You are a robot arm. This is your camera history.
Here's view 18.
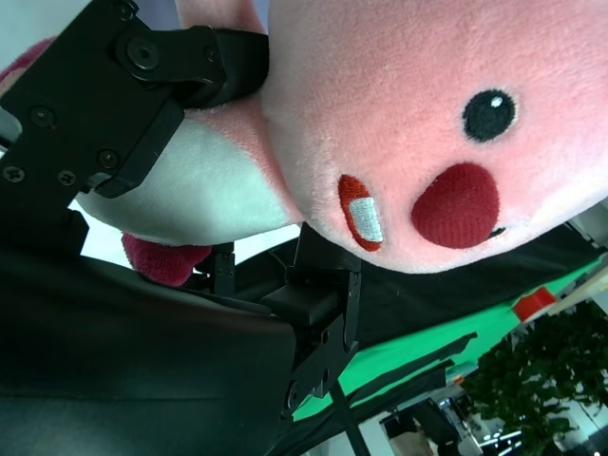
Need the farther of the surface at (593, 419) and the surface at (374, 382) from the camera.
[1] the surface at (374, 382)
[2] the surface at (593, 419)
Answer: 2
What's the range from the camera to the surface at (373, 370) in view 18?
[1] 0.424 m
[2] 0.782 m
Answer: 2
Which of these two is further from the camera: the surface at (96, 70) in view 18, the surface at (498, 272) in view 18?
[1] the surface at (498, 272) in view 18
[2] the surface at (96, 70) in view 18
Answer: 1
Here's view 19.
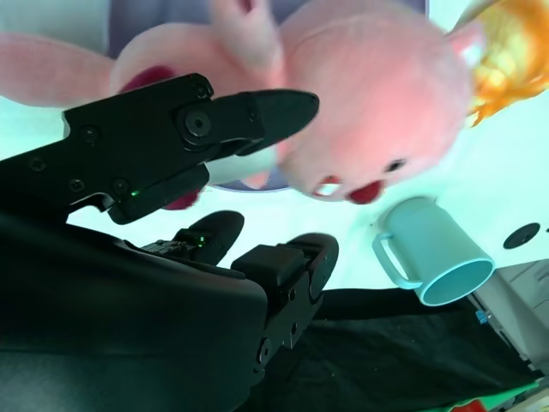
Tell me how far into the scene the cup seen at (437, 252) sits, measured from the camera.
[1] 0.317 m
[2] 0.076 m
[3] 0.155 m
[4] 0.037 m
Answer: 1
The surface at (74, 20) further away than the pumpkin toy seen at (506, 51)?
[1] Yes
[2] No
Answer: 2
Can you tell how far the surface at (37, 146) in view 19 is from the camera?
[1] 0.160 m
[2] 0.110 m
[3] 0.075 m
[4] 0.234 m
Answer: 4
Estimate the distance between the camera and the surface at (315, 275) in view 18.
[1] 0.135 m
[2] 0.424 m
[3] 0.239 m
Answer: 1
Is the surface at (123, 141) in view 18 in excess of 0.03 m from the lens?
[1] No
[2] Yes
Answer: 2
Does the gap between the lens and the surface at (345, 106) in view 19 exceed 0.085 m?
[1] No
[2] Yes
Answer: 2
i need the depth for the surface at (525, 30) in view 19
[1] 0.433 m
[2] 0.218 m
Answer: 2
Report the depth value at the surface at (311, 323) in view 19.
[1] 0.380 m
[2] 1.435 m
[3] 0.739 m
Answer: 3
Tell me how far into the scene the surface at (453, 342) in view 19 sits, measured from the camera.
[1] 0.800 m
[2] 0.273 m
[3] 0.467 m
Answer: 1
